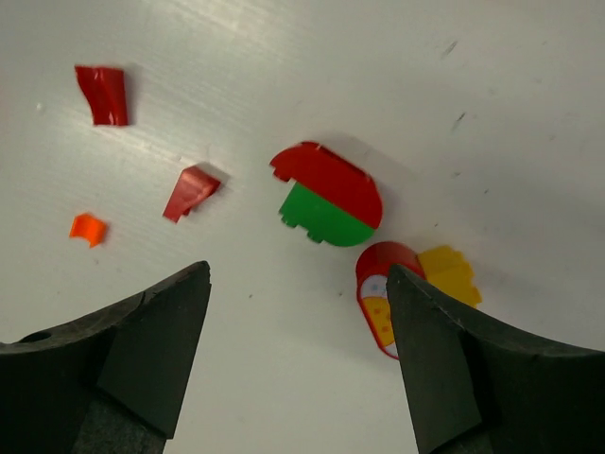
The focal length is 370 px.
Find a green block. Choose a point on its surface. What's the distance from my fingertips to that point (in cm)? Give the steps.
Where the fingertips would meet: at (296, 271), depth ~ 14.9 cm
Green block: at (328, 224), depth ~ 19.2 cm
Forward = object depth - fingertip depth = 19.2 - 14.9 = 4.3 cm
Right of the fingertips ~ 1.5 cm
Down from the fingertips ~ -1.9 cm
Distance = sqrt(forward**2 + right**2 + down**2) = sqrt(4.3**2 + 1.5**2 + (-1.9)**2) = 4.9 cm
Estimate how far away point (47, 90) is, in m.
0.216
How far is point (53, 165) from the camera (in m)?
0.230
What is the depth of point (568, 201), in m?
0.206
